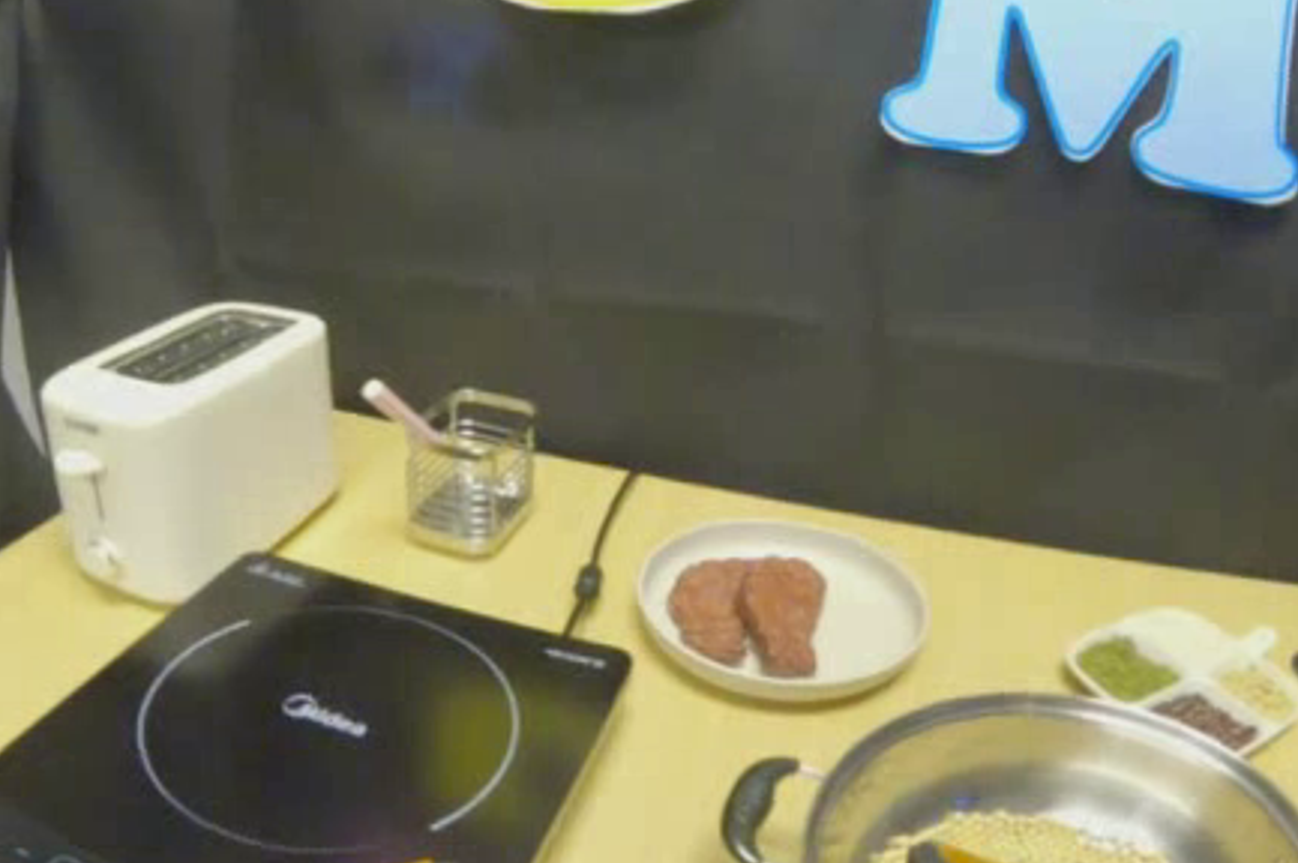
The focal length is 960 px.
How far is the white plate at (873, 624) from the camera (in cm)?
72.0
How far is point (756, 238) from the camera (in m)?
0.82
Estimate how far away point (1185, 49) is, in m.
0.67
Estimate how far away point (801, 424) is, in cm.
87.3
